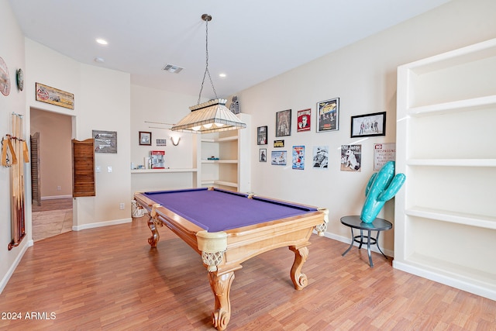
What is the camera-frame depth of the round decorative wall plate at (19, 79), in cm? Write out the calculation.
Edges: (19, 68), (20, 91)
Actual size across the view ≈ 30.4 cm
Apparent size = √((20 − 19)² + (91 − 68)²) = 23 px
Focal length ≈ 230 px
Depth = focal length × actual size / apparent size = 230 × 30.4 / 23 = 304.0 cm
